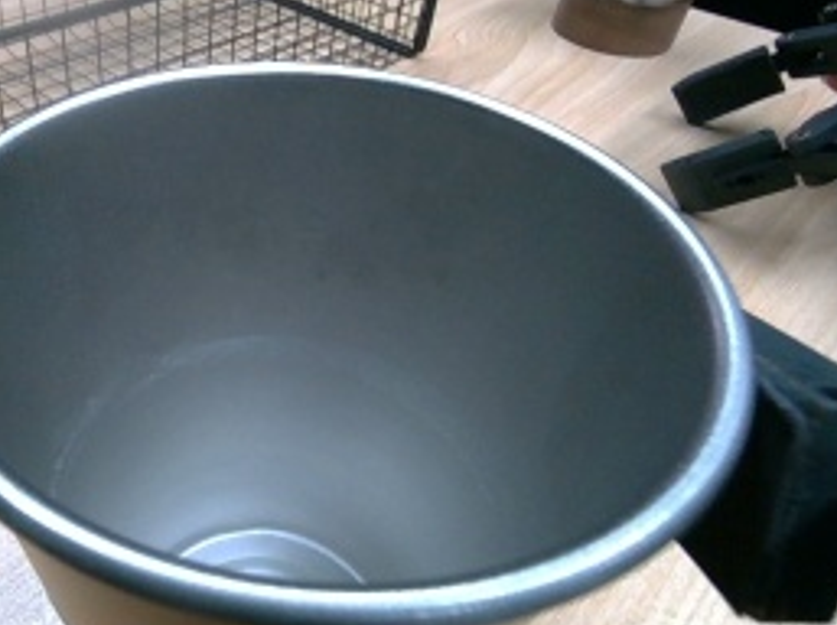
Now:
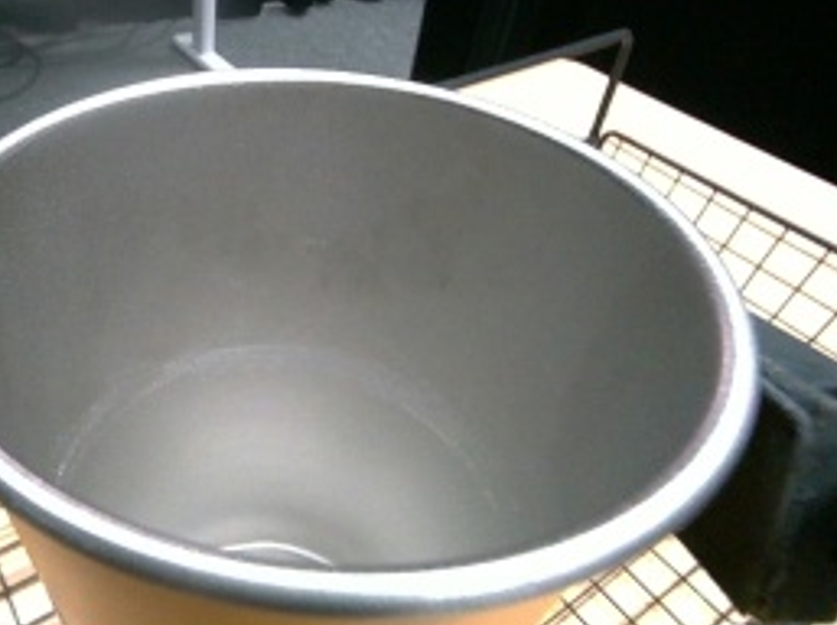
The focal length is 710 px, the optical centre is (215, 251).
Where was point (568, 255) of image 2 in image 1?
moved
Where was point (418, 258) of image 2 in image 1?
moved
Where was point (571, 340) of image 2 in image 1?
moved
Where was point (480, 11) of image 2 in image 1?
out of view
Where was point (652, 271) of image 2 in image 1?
on the gripper
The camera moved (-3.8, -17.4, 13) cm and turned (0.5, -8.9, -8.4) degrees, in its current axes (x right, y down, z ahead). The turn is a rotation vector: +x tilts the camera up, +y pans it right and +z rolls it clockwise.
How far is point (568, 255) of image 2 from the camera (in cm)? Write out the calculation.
In image 1: it moved, so can't triangulate
Depth by eye ≈ 8.1 cm
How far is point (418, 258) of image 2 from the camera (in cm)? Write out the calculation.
In image 1: it moved, so can't triangulate
Depth by eye ≈ 9.9 cm
